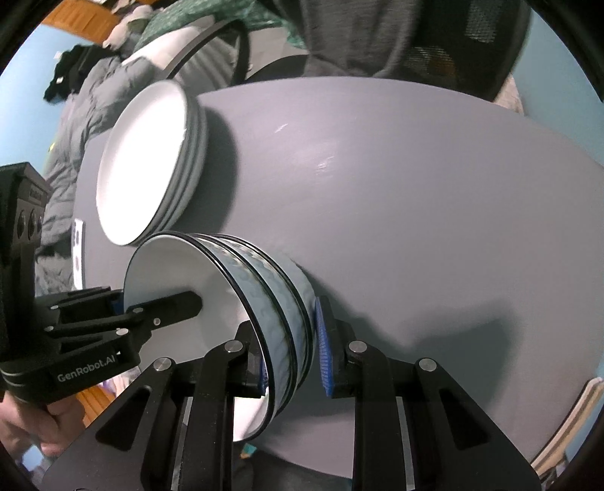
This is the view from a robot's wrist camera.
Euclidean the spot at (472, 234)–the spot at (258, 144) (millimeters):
178
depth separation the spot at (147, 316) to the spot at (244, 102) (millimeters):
72
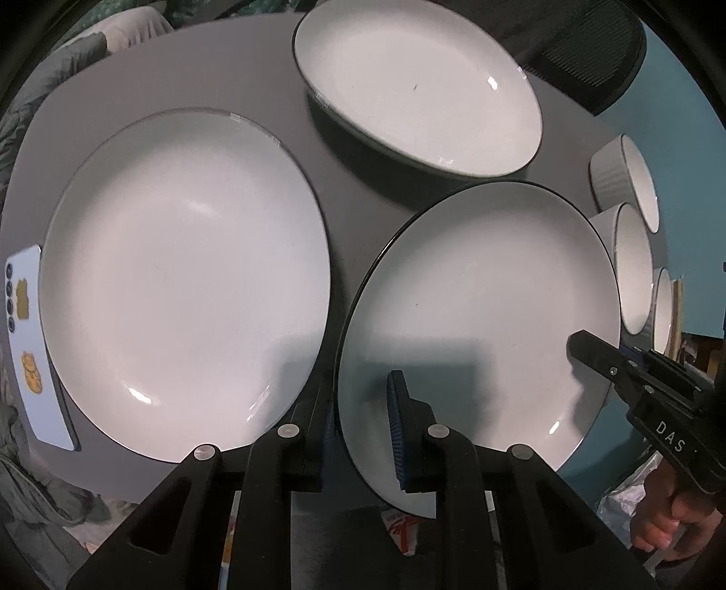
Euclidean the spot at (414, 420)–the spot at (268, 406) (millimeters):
94
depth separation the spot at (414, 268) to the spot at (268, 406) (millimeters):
26
